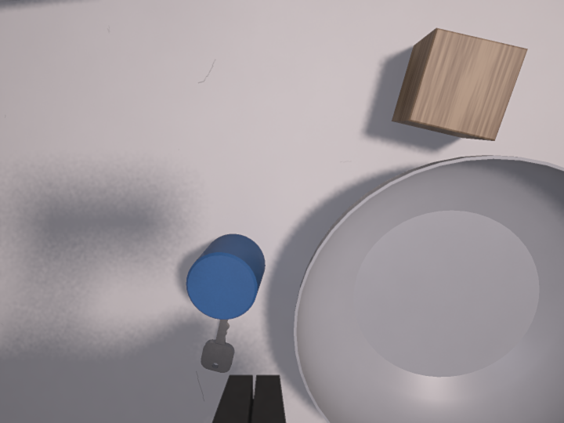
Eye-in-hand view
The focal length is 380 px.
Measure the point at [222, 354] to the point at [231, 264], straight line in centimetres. 7.9 cm
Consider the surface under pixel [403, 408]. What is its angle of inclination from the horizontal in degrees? 38 deg
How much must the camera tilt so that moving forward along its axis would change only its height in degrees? 14 deg
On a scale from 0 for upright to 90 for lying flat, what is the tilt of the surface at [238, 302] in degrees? 90 deg
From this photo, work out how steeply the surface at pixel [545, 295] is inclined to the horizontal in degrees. 29 deg
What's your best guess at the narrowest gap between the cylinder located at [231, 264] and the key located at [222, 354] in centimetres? 1.0 cm
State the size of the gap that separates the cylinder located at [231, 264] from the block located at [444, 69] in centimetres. 9.9 cm
